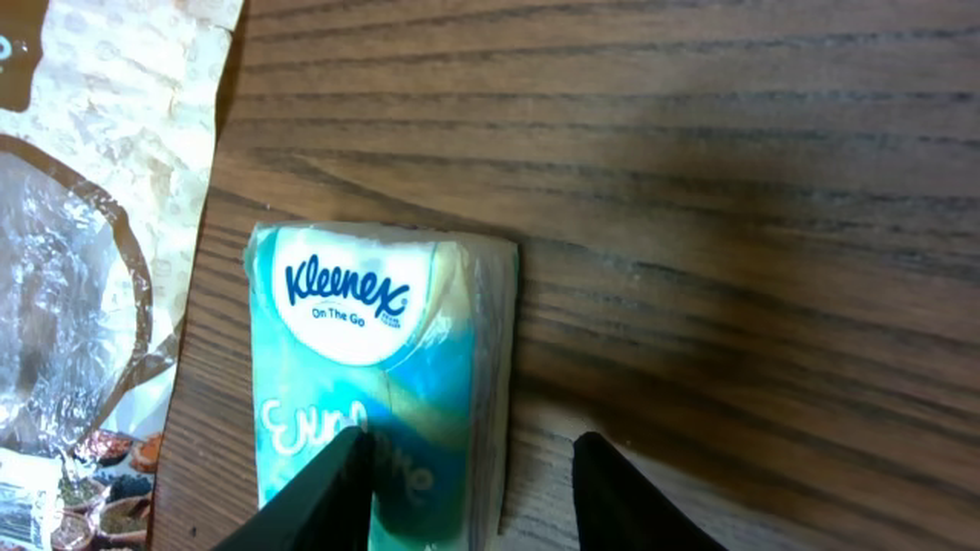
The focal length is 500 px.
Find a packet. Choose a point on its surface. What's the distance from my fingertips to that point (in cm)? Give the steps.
Where the fingertips would meet: pixel (484, 455), depth: about 9.5 cm
Packet: pixel (383, 299), depth: about 8.7 cm
Forward = object depth - fingertip depth = 8.7 - 9.5 = -0.8 cm
Right of the fingertips: about -1.8 cm
Down from the fingertips: about -3.0 cm
Total distance = sqrt(forward^2 + right^2 + down^2) = sqrt((-0.8)^2 + (-1.8)^2 + (-3.0)^2) = 3.6 cm
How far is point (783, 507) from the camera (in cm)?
9.3
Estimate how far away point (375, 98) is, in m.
0.116
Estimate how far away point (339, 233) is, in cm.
9.6
